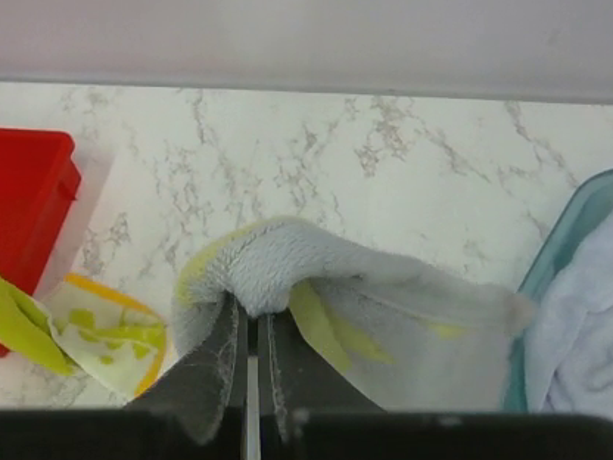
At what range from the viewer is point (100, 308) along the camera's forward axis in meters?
0.649

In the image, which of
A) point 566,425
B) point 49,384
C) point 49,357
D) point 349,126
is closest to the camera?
point 566,425

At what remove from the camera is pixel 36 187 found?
0.752 metres

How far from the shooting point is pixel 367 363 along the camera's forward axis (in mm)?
173

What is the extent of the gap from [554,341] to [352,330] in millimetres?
455

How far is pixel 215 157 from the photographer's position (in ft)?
2.495

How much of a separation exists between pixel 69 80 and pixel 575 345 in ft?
2.532

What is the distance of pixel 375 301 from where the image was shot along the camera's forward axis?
17.0 centimetres

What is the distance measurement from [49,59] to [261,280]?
85.6 centimetres

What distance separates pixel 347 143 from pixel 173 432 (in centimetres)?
72.5

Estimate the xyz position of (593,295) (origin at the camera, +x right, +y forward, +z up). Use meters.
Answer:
(0.276, 0.576, -0.063)

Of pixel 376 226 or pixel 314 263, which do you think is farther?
pixel 376 226

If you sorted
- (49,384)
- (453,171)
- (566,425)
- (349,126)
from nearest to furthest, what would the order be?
1. (566,425)
2. (49,384)
3. (453,171)
4. (349,126)

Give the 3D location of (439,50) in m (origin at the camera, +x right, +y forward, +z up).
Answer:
(0.167, 0.737, 0.226)

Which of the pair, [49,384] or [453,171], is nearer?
[49,384]

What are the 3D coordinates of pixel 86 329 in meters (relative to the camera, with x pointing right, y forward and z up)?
(-0.244, 0.621, -0.110)

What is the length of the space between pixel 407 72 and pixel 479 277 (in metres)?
0.298

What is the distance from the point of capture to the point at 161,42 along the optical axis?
78.5 centimetres

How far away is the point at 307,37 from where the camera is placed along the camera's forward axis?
745mm

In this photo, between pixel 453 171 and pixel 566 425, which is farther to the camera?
pixel 453 171

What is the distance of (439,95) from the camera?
0.785m

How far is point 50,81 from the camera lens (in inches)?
34.16
